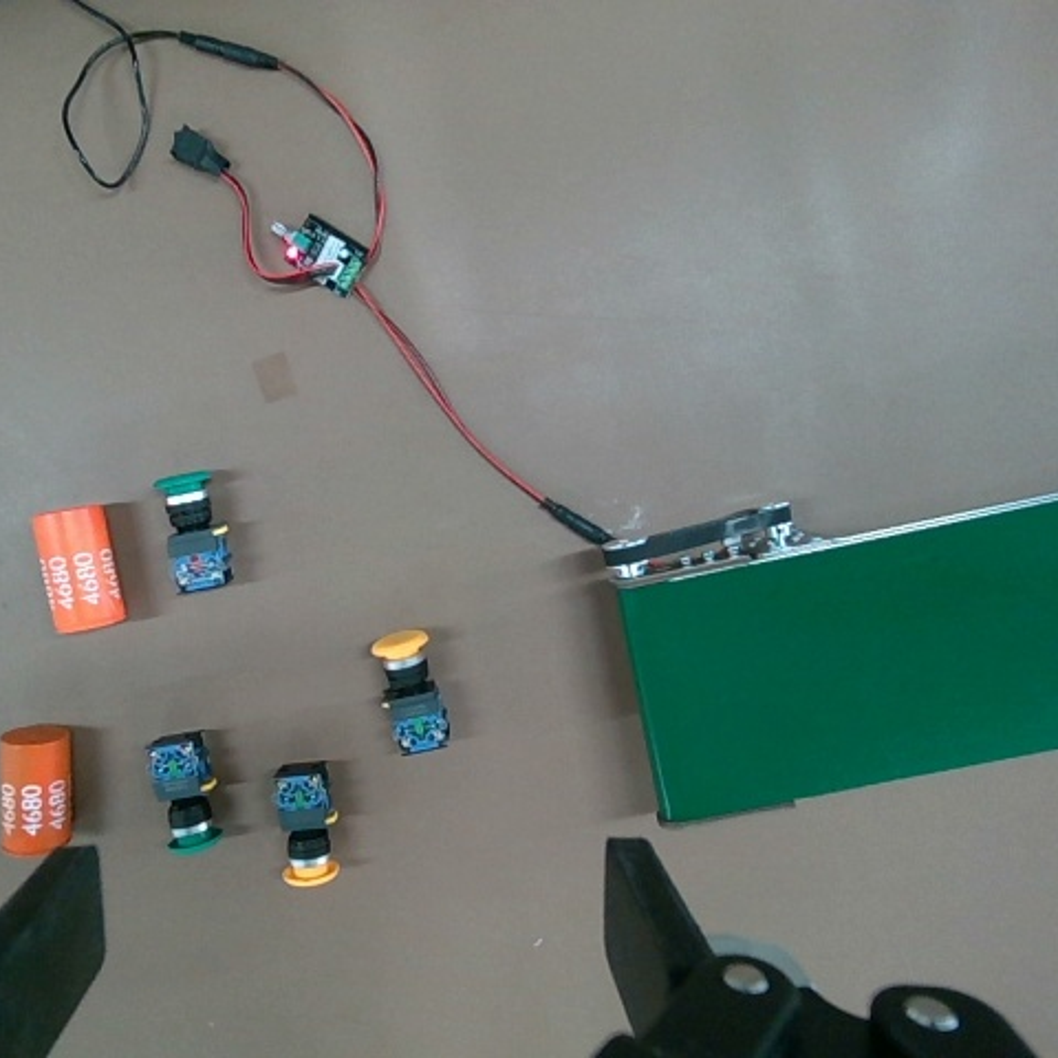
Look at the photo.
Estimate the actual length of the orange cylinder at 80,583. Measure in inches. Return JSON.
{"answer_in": 3.1}
